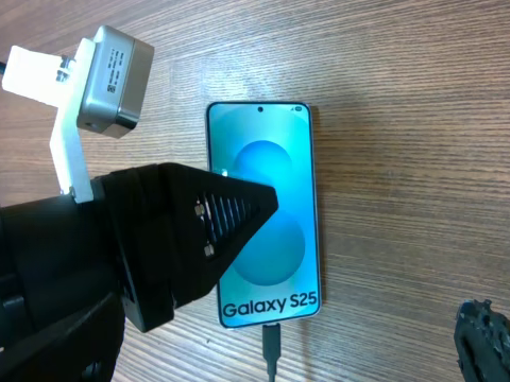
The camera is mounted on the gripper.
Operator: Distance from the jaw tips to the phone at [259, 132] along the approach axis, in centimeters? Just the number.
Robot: 14.0
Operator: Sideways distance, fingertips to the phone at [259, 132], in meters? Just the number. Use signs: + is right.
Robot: -0.020
